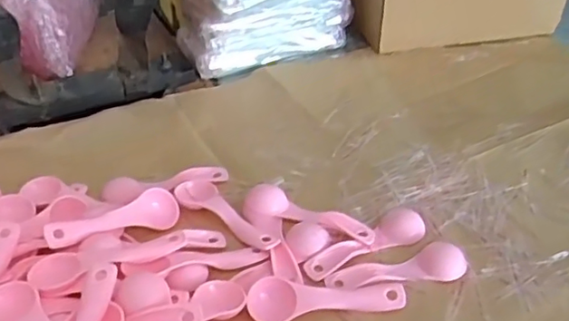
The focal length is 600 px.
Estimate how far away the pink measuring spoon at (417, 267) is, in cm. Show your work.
Edges: (325, 279), (467, 268)
Actual span across the line of sight ≈ 10.8 cm
Span in the image = sqrt((467 - 325)^2 + (279 - 268)^2) = 142 px
Depth = focal length * actual span / span in the image = 600 * 10.8 / 142 = 45.6 cm
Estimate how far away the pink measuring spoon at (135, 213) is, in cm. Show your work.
Edges: (43, 229), (178, 205)
Actual span across the line of sight ≈ 11.0 cm
Span in the image = sqrt((178 - 43)^2 + (229 - 205)^2) = 137 px
Depth = focal length * actual span / span in the image = 600 * 11.0 / 137 = 48.2 cm
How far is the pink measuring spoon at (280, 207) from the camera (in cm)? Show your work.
Edges: (247, 193), (372, 244)
Actual span across the line of sight ≈ 11.1 cm
Span in the image = sqrt((372 - 247)^2 + (244 - 193)^2) = 135 px
Depth = focal length * actual span / span in the image = 600 * 11.1 / 135 = 49.3 cm
